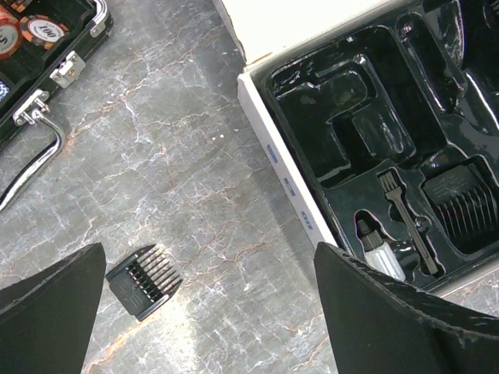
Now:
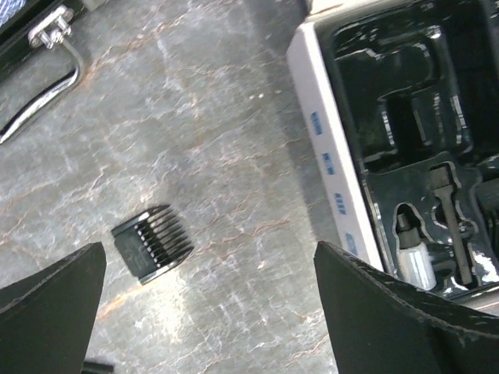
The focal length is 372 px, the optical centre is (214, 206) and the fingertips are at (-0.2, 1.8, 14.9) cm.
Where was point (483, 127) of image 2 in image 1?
[420, 132]
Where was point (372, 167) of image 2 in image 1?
[329, 183]
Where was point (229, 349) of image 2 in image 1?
[230, 372]
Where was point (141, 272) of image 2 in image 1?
[137, 310]
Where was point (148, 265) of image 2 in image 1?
[143, 302]
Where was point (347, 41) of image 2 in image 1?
[286, 80]
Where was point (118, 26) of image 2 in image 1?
[89, 96]
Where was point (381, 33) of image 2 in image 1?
[316, 67]
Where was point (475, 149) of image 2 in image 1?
[418, 151]
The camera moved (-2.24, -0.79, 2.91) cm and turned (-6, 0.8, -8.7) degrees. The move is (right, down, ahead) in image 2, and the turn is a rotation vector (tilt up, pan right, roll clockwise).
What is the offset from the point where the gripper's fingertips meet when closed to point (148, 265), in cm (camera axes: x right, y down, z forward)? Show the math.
Same point in image 1: (143, 302)
Lens distortion: small
Without the rotation = (143, 302) rotated by (6, -0.8, 8.7) degrees = (128, 250)
Shift in x = 128 − 148 = -20 px
Pixels from centre = 128 − 214 = -86 px
Depth = (focal length × move right − pixels from centre × move ahead) / shift = (372 × (-2.24) − (-86) × 2.91) / (-20) = (-833.28 − (-250.26)) / (-20) = -583.02 / (-20) = 29.2 cm
Right of the camera = (x − centre x) × depth / focal length = (148 − 214) × 29.2 / 372 = -5.2 cm
Down from the camera = (y − centre y) × depth / focal length = (265 − 206) × 29.2 / 372 = 4.6 cm
Offset = (right, down, depth) − fingertips = (-5.2, 4.6, 29.2) − (-0.2, 1.8, 14.9) = (-5.0, 2.8, 14.3) cm
Is that point where the fingertips would close? no
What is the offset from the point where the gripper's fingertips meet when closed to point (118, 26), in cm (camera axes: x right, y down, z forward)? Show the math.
Same point in image 1: (89, 96)
Lens distortion: small
Without the rotation = (89, 96) rotated by (6, -0.8, 8.7) degrees = (100, 32)
Shift in x = 100 − 118 = -18 px
Pixels from centre = 100 − 214 = -114 px
Depth = (focal length × move right − pixels from centre × move ahead) / shift = (372 × (-2.24) − (-114) × 2.91) / (-18) = (-833.28 − (-331.74)) / (-18) = -501.54 / (-18) = 27.9 cm
Right of the camera ≈ -7.3 cm
Down from the camera ≈ -13.7 cm
Offset = (right, down, depth) − fingertips = (-7.3, -13.7, 27.9) − (-0.2, 1.8, 14.9) = (-7.1, -15.5, 13.0) cm
Is that point where the fingertips would close? no
